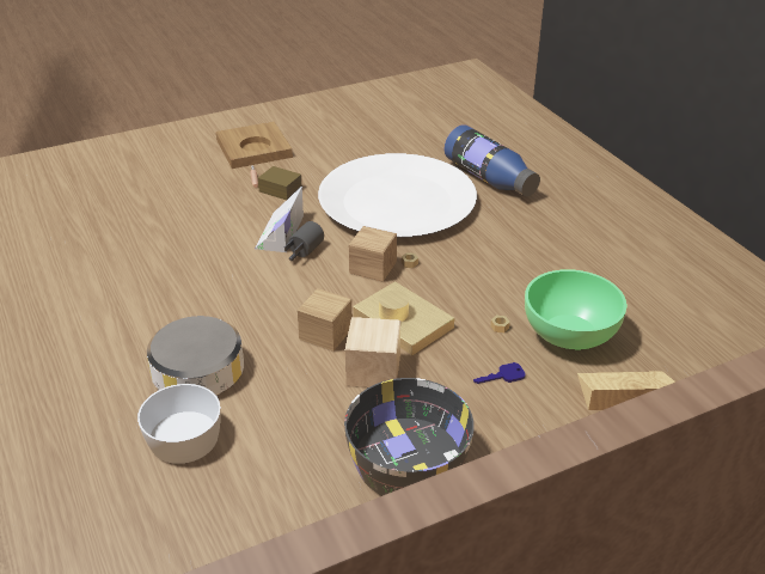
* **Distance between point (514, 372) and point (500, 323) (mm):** 75 mm
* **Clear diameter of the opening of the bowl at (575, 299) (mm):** 89 mm
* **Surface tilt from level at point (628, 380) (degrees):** 27 deg
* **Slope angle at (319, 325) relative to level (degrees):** 90 deg
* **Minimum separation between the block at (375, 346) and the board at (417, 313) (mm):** 10 mm
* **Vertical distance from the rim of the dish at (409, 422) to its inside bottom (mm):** 40 mm
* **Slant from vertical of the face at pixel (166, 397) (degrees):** 7 deg
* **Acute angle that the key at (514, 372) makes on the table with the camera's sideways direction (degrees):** 18 deg
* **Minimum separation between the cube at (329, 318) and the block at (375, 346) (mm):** 17 mm
